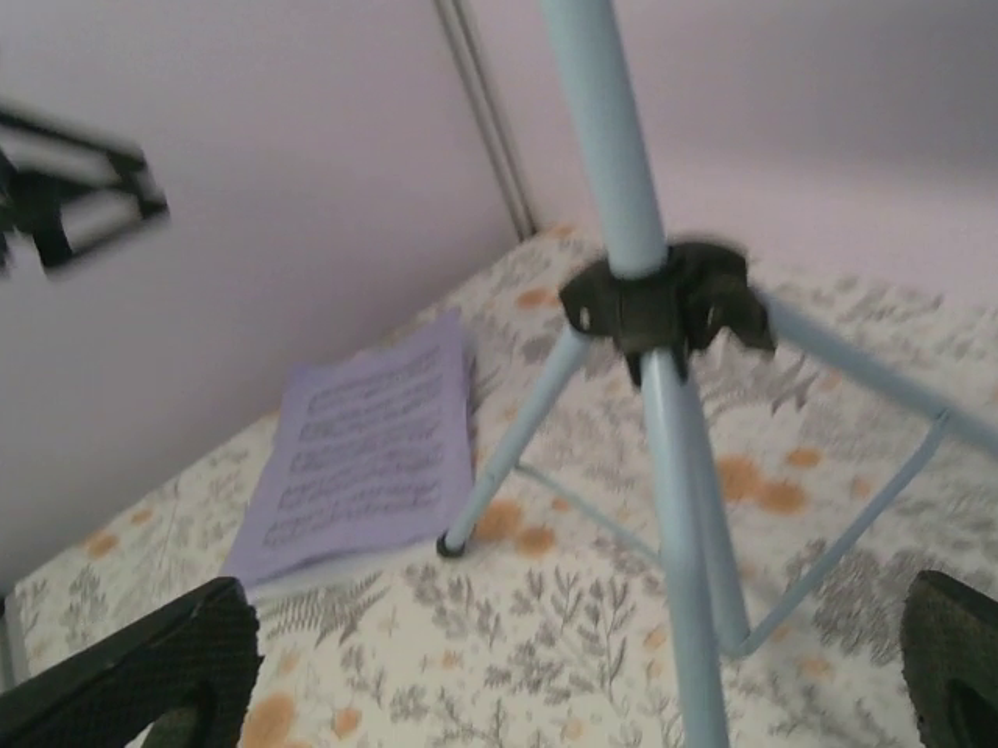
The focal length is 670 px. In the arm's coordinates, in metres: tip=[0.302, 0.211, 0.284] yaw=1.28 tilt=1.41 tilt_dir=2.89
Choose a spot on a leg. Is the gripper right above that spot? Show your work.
Leg: pixel (666, 401)
Going straight down, the gripper lands: below the picture
Gap right in the picture ~ 0.013 m
Gap up in the picture ~ 0.100 m
Picture right, in the arm's axes = (cos(yaw), sin(yaw)) = (cos(1.28), sin(1.28)) = (0.287, 0.958)
Picture up, in the arm's axes = (-sin(yaw), cos(yaw)) = (-0.958, 0.287)
Move = gap right * picture right + gap up * picture up = 0.013 * (0.287, 0.958) + 0.100 * (-0.958, 0.287) = (-0.092, 0.041) m
New position = tip + move = (0.302, 0.211) + (-0.092, 0.041) = (0.210, 0.252) m
Distance to move = sqrt((-0.092)**2 + 0.041**2) = 0.101 m
Lined up (within 0.02 m)? 0.101 >= 0.02, so no
